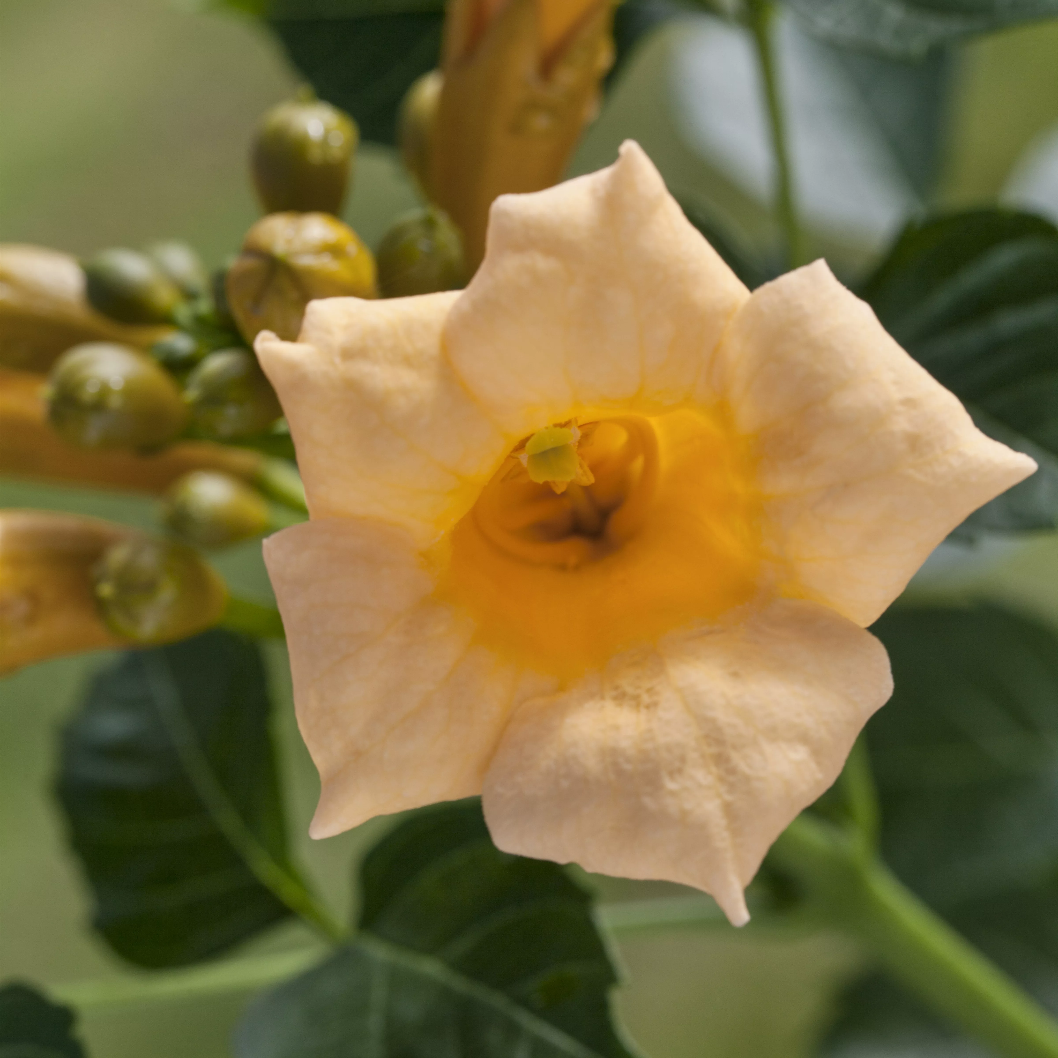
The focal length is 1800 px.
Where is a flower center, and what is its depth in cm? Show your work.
Pixel: (605, 540)
Opposite edges: (447, 600), (754, 479)
Apparent span = √((754 − 447)² + (600 − 479)²) = 330 px
Physical span ≈ 2.5 cm
Distance from the camera = focal length × physical span / apparent span = 1800 × 2.5 / 330 = 13.6 cm
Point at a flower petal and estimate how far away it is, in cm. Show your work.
Pixel: (690, 749)
Opposite edges: (493, 835), (887, 664)
Apparent span = √((887 − 493)² + (835 − 664)²) = 430 px
Physical span ≈ 2.8 cm
Distance from the camera = focal length × physical span / apparent span = 1800 × 2.8 / 430 = 11.7 cm
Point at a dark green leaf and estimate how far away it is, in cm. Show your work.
Pixel: (176, 799)
Opposite edges: (176, 643), (176, 964)
Apparent span = 964 − 643 = 321 px
Physical span ≈ 3.0 cm
Distance from the camera = focal length × physical span / apparent span = 1800 × 3.0 / 321 = 16.8 cm
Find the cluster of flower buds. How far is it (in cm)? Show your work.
Pixel: (170, 367)
Opposite edges: (50, 412), (370, 266)
Apparent span = √((370 − 50)² + (412 − 266)²) = 352 px
Physical span ≈ 2.8 cm
Distance from the camera = focal length × physical span / apparent span = 1800 × 2.8 / 352 = 14.3 cm
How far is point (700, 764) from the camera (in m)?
0.115
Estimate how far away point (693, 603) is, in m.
0.127
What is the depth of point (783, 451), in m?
0.119
